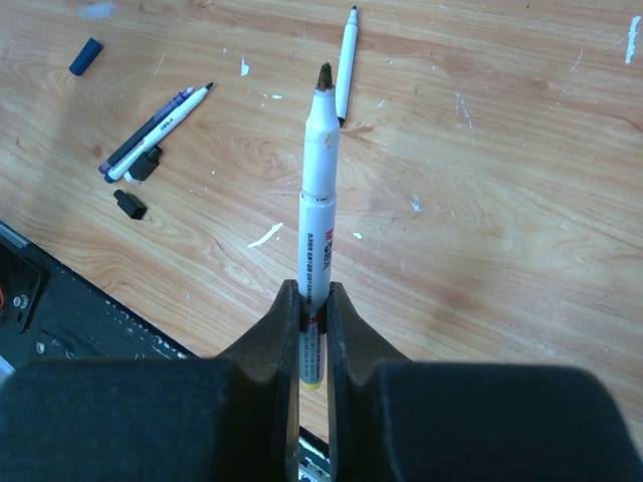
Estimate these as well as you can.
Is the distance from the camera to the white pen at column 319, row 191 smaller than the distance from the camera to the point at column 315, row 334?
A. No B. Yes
B.
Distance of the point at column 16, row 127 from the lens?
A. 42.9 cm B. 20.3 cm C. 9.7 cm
A.
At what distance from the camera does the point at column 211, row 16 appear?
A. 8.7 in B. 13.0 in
B.
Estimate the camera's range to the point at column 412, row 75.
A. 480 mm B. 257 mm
B.
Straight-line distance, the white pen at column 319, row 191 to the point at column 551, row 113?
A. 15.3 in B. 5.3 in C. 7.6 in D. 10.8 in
C.
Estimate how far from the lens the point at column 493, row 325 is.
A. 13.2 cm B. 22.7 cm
B.
